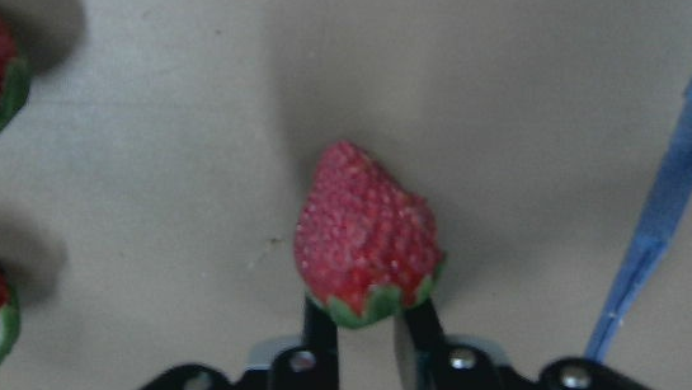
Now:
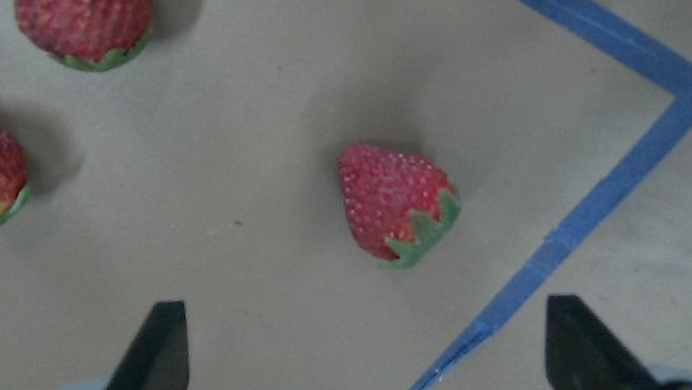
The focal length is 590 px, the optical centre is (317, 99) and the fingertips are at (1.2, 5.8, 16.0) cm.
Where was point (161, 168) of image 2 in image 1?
[152, 215]
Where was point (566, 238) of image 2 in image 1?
out of view
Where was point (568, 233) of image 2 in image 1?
out of view
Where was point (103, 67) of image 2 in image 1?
out of view
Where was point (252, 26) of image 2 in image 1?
out of view
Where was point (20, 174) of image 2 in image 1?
out of view
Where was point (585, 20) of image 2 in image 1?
out of view
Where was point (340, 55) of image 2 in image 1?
out of view
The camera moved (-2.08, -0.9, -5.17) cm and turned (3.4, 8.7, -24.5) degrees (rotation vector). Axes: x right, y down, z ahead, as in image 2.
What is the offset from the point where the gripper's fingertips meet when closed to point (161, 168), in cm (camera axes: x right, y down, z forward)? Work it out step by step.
In image 1: (152, 215)
Lens distortion: small
Without the rotation = (152, 215) rotated by (-3.4, -8.7, 24.5) degrees = (6, 154)
Disparity in x = 6 - 161 = -155 px
Pixels from centre = 6 - 317 = -311 px
Depth = (focal length * move right - pixels from centre * move ahead) / disparity = (590 * (-2.08) - (-311) * (-5.17)) / (-155) = (-1227.2 - 1607.87) / (-155) = -2835.07 / (-155) = 18.3 cm
Right of the camera = (x - centre x) * depth / focal length = (161 - 317) * 18.3 / 590 = -4.8 cm
Down from the camera = (y - centre y) * depth / focal length = (168 - 99) * 18.3 / 590 = 2.1 cm
Offset = (right, down, depth) - fingertips = (-4.8, 2.1, 18.3) - (1.2, 5.8, 16.0) = (-6.0, -3.7, 2.3) cm
Is that point where the fingertips would close? no
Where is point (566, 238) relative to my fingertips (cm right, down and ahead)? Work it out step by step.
In image 1: out of view, so can't triangulate
Estimated depth: about 18.7 cm
Right of the camera = (x - centre x) * depth / focal length = (566 - 317) * 18.7 / 590 = 7.9 cm
Down from the camera = (y - centre y) * depth / focal length = (238 - 99) * 18.7 / 590 = 4.4 cm
Offset = (right, down, depth) - fingertips = (7.9, 4.4, 18.7) - (1.2, 5.8, 16.0) = (6.7, -1.4, 2.7) cm
Is that point where the fingertips would close? no
